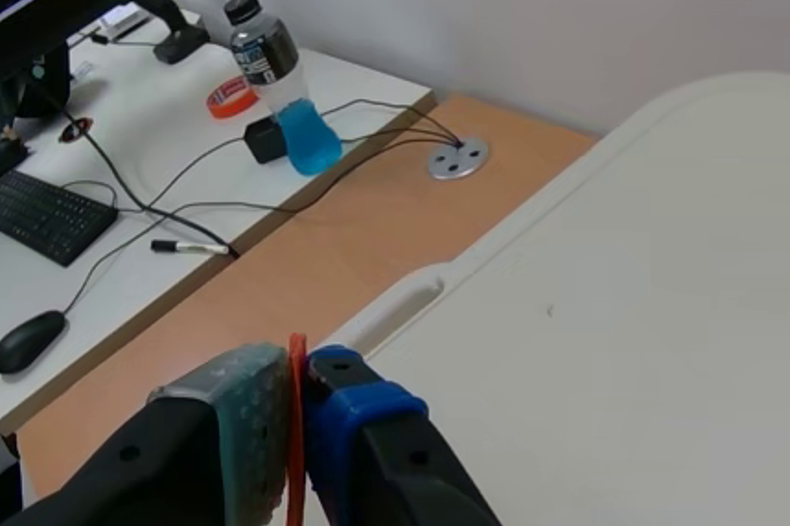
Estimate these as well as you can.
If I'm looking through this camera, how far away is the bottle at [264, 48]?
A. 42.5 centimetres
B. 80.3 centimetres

B

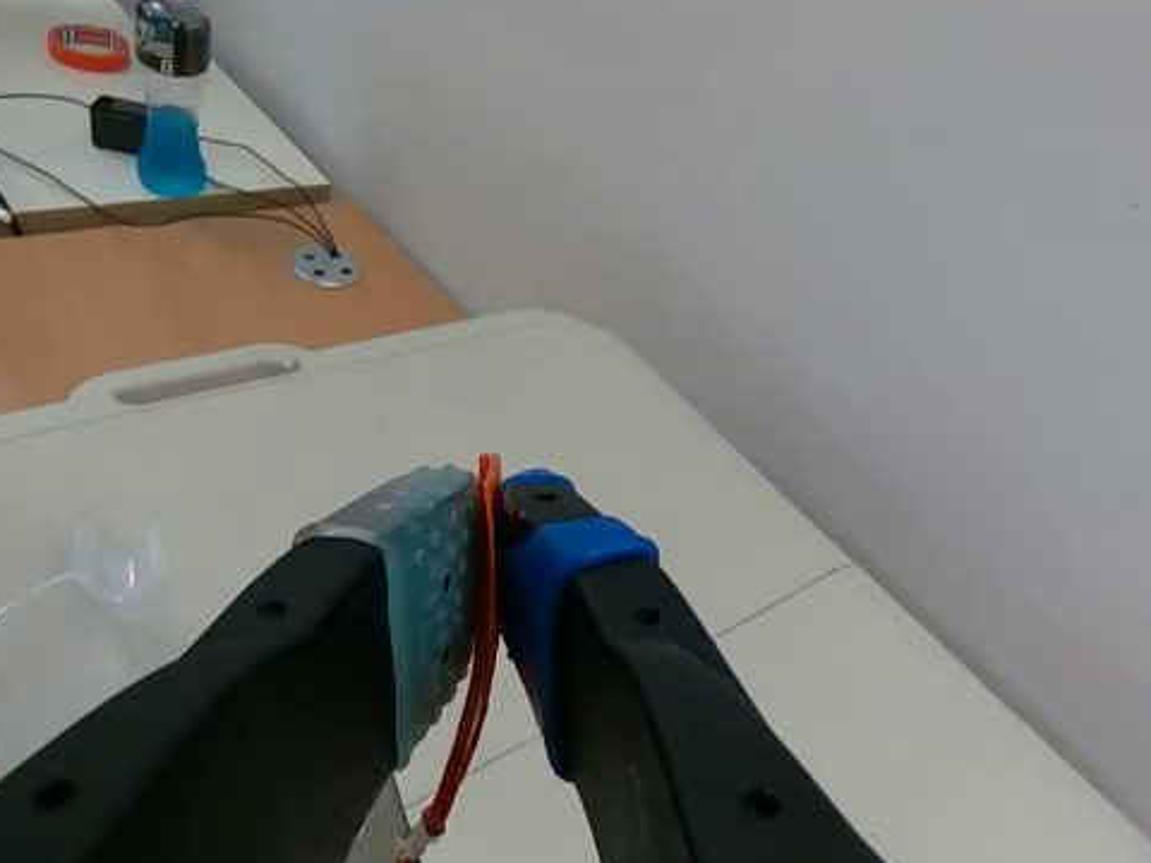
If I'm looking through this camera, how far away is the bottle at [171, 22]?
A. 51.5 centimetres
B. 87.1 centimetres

B

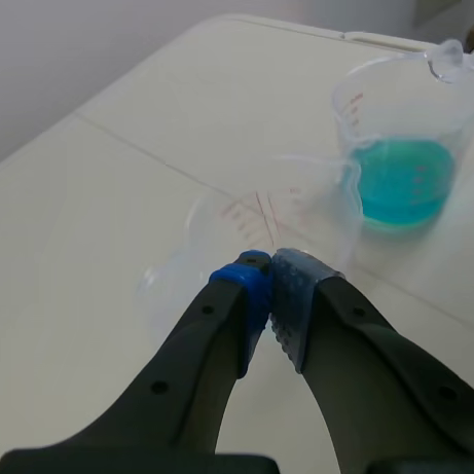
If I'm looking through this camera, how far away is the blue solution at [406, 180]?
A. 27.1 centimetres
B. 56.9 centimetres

A

